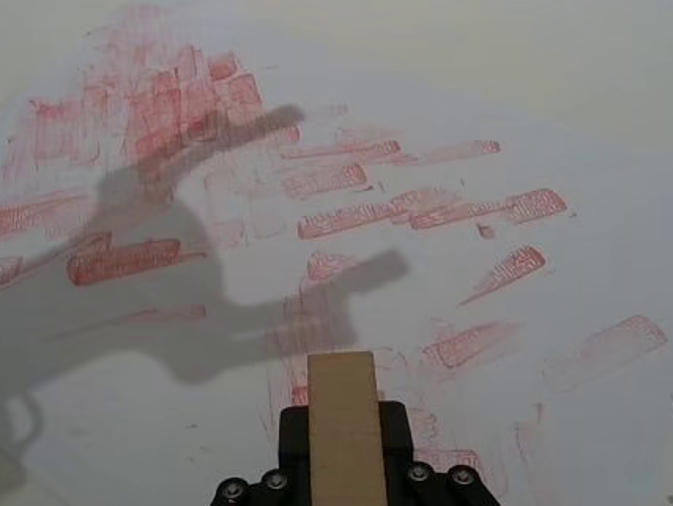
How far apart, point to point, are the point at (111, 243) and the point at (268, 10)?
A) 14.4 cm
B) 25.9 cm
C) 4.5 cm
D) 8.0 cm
A) 14.4 cm

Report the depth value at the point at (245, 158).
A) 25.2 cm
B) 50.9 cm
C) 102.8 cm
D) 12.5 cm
A) 25.2 cm

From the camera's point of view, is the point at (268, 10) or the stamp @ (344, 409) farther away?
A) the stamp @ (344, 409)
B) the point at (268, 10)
B) the point at (268, 10)

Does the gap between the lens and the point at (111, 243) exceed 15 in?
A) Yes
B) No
B) No

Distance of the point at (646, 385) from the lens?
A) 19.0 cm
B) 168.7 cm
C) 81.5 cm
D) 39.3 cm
A) 19.0 cm

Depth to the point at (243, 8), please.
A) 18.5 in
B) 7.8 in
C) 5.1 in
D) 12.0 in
D) 12.0 in

